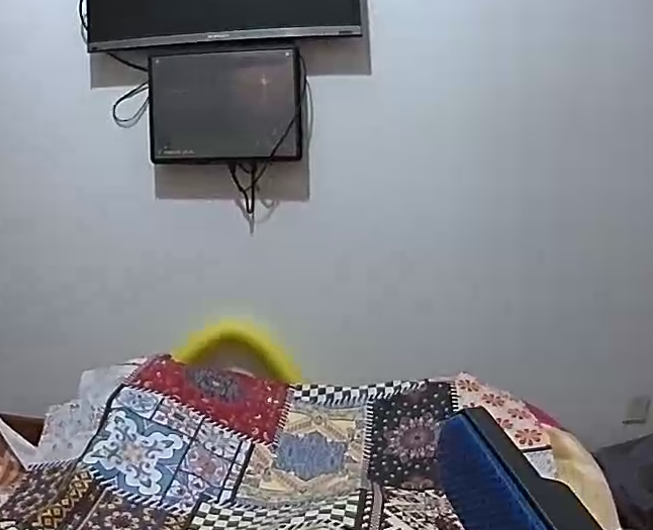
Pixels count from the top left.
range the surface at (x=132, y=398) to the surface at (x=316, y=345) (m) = 0.86
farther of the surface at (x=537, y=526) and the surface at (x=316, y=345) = surface at (x=316, y=345)
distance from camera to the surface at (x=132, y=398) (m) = 0.86
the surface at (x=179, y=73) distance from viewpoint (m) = 1.50
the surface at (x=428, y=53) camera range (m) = 1.55
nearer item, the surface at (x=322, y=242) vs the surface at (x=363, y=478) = surface at (x=363, y=478)
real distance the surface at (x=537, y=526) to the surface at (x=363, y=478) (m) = 0.79
